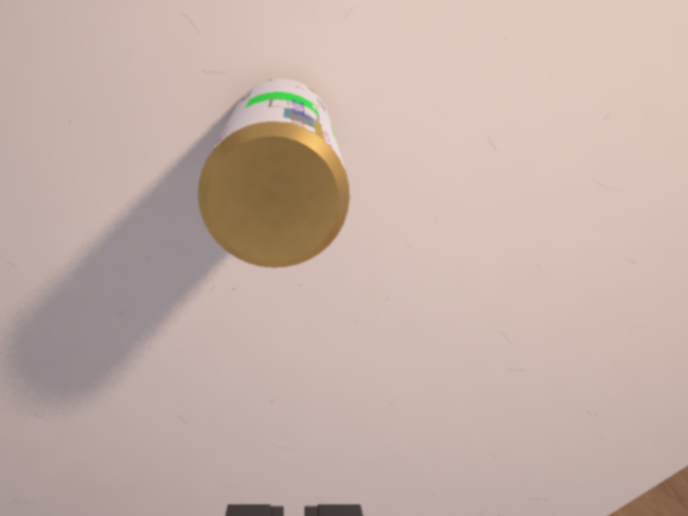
<question>How far off is the spot at pixel (682, 348) from the can seen at (275, 178) in centimeters? Roughly is fine.</question>
<answer>33 cm</answer>
<question>At what distance from the camera does the spot at pixel (355, 87) appear in centimeters? Roughly is fine.</question>
<answer>32 cm</answer>
<question>Camera-wise, the can seen at (275, 178) or the spot at pixel (682, 348), which is closer?</question>
<answer>the can seen at (275, 178)</answer>
